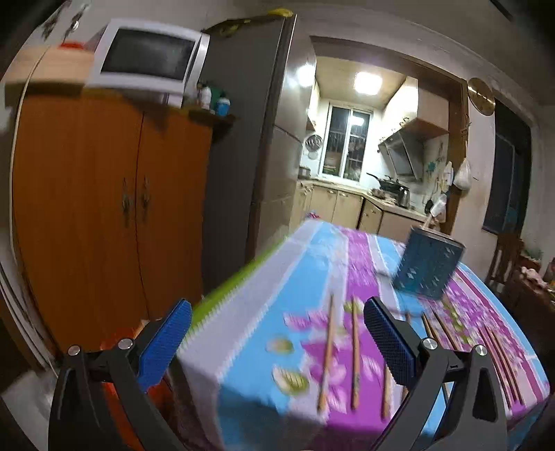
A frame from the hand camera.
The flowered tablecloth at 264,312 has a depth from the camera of 305mm.
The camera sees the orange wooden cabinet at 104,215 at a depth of 452mm.
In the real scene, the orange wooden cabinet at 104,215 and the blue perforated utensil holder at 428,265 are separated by 820mm, point to point.
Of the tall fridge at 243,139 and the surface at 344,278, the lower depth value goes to the surface at 344,278.
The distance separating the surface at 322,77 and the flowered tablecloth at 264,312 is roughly 3122mm.
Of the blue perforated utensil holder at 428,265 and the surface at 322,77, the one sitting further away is the surface at 322,77.
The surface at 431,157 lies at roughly 1746mm from the camera.
